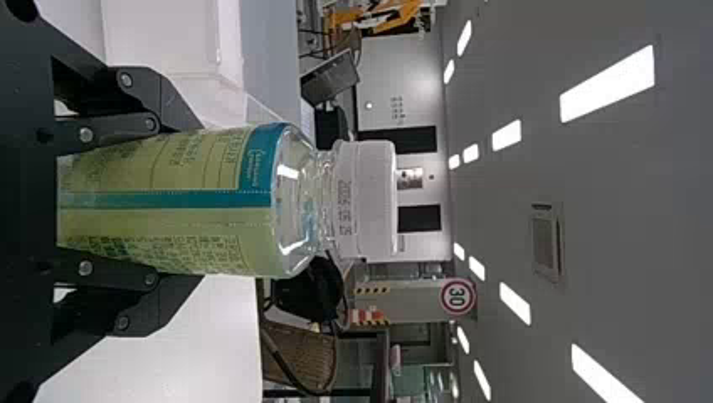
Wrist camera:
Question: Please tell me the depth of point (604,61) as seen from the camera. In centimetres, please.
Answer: 269.8 centimetres

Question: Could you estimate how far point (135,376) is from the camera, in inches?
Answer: 11.6 inches

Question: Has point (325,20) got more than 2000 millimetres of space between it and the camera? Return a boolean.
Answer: true

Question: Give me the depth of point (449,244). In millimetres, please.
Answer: 5716 millimetres

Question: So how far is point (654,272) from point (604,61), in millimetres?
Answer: 1557 millimetres

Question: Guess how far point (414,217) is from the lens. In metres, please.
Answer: 5.787 metres

